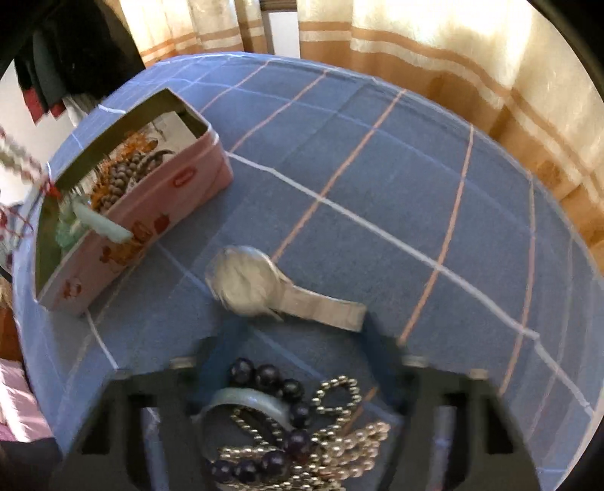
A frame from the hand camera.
For this image, determine the depth of the tin at pixel <151, 223>.
The camera is 13.6 centimetres from the tin at pixel <151, 223>.
How far is the silver watch at pixel <249, 283> from where the picture was taken?
The camera is 11.6 centimetres from the silver watch at pixel <249, 283>.
Tell me the distance between the camera and pixel <298, 223>.
The camera is 14.4 centimetres from pixel <298, 223>.
Does the camera see pixel <277, 77> from a shorter distance than pixel <183, 355>? (Y/N)
N
Find the distance between pixel <449, 315> and the camera.
Maybe 11.3 centimetres.
How far away does pixel <202, 92> sit from the point where this was shot?
Close to 22.4 centimetres.
how far the tin at pixel <151, 223> from the silver watch at pixel <249, 283>
About 8.7 centimetres apart.
